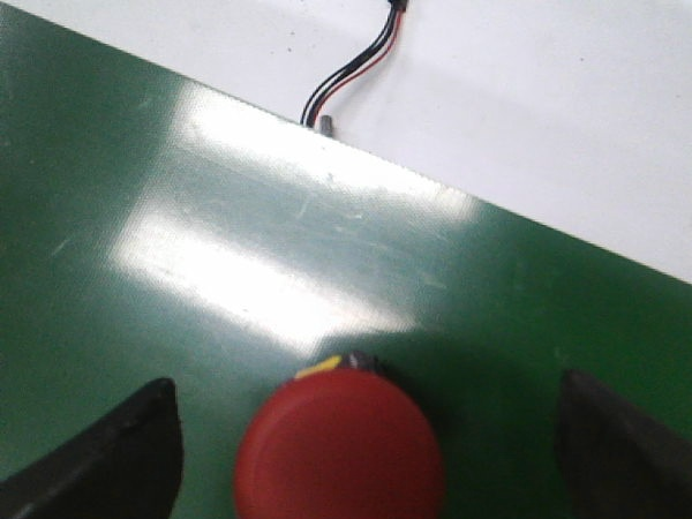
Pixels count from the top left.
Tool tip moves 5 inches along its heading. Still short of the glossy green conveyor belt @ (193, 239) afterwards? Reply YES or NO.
NO
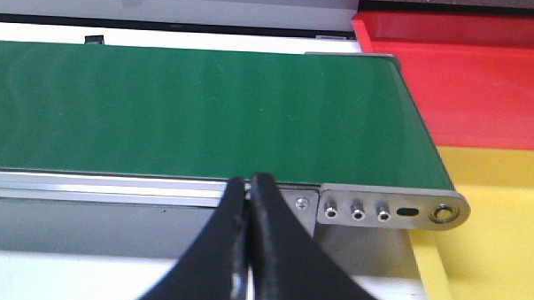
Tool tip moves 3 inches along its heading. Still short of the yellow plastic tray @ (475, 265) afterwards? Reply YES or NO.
YES
